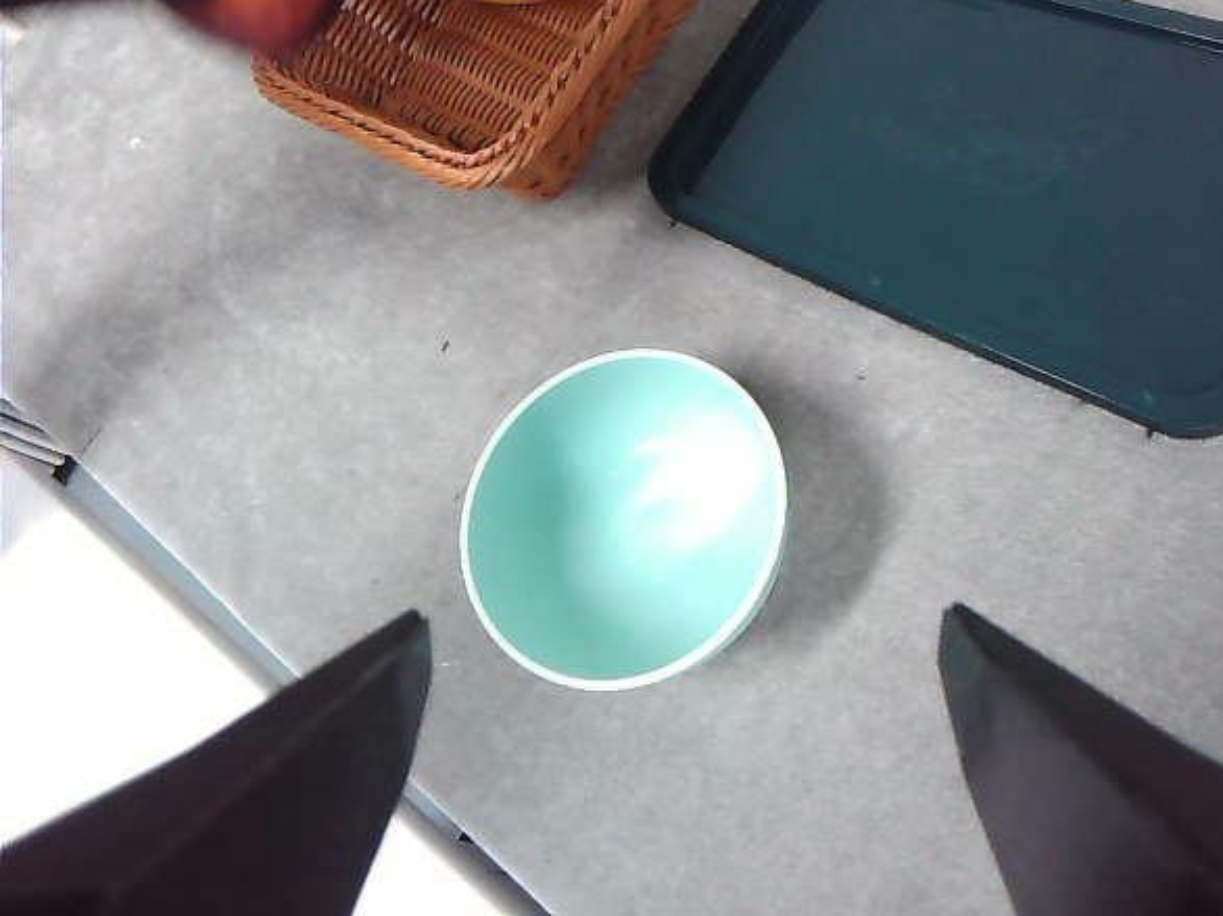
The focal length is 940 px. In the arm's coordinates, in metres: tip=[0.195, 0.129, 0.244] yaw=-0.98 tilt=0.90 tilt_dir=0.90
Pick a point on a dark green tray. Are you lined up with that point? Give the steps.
Dark green tray: pixel (1069, 180)
Going straight down, the gripper lands at: (924, 792)
Offset right in the picture: about 0.081 m
Offset up in the picture: about 0.220 m
Picture right, in the arm's axes = (cos(yaw), sin(yaw)) = (cos(-0.98), sin(-0.98)) = (0.557, -0.830)
Picture up, in the arm's axes = (-sin(yaw), cos(yaw)) = (0.830, 0.557)
Move = offset right * picture right + offset up * picture up = 0.081 * (0.557, -0.830) + 0.220 * (0.830, 0.557) = (0.228, 0.055) m
New position = tip + move = (0.195, 0.129) + (0.228, 0.055) = (0.423, 0.184) m
Length of the move = sqrt(0.228^2 + 0.055^2) = 0.235 m
Lined up (within 0.02 m)? 0.235 >= 0.02, so no
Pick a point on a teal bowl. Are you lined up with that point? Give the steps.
Teal bowl: pixel (629, 493)
Going straight down, the gripper lands at: (924, 792)
Offset right in the picture: about -0.102 m
Offset up in the picture: about 0.113 m
Picture right, in the arm's axes = (cos(yaw), sin(yaw)) = (cos(-0.98), sin(-0.98)) = (0.557, -0.830)
Picture up, in the arm's axes = (-sin(yaw), cos(yaw)) = (0.830, 0.557)
Move = offset right * picture right + offset up * picture up = -0.102 * (0.557, -0.830) + 0.113 * (0.830, 0.557) = (0.037, 0.148) m
New position = tip + move = (0.195, 0.129) + (0.037, 0.148) = (0.232, 0.277) m
Length of the move = sqrt(0.037^2 + 0.148^2) = 0.153 m
Lined up (within 0.02 m)? 0.153 >= 0.02, so no
